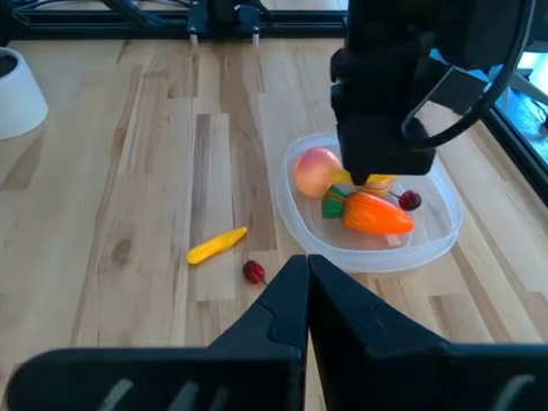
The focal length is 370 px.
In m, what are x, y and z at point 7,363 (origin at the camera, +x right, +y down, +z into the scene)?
(-0.207, 0.122, 0.284)

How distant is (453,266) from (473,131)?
24.0 centimetres

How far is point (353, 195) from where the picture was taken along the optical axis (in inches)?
14.82

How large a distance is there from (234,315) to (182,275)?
6.3 centimetres

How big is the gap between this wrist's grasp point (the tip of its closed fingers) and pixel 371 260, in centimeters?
26.6

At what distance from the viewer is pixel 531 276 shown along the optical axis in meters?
0.358

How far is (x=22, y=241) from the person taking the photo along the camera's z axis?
14.08 inches

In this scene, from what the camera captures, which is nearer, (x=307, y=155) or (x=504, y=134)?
(x=307, y=155)

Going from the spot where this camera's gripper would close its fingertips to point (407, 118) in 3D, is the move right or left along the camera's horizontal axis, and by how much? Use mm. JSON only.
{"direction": "right", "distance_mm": 89}

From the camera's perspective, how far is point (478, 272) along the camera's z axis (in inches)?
14.14

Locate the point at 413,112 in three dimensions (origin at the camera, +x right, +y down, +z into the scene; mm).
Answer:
(104, -69, 275)

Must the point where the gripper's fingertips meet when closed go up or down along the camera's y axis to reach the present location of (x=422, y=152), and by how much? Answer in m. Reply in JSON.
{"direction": "up", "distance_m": 0.060}

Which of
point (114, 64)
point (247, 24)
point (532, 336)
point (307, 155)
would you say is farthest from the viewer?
point (247, 24)

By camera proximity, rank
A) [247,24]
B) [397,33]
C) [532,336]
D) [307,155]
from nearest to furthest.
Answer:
[397,33]
[532,336]
[307,155]
[247,24]

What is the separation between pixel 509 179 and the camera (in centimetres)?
45.0

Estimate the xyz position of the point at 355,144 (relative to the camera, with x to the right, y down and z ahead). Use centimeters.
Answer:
(6.4, -4.8, 29.2)

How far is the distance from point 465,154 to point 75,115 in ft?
1.686

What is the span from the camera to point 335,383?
0.246 feet

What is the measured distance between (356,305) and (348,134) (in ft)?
0.767

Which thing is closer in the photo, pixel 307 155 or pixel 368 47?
pixel 368 47

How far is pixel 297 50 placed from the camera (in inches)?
25.29

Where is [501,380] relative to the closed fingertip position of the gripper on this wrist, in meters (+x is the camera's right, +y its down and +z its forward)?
(0.011, -0.002, -0.074)

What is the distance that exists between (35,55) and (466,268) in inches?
26.89

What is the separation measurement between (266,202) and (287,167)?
6.1 cm

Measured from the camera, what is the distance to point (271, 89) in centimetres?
55.7

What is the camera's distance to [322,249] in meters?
0.360
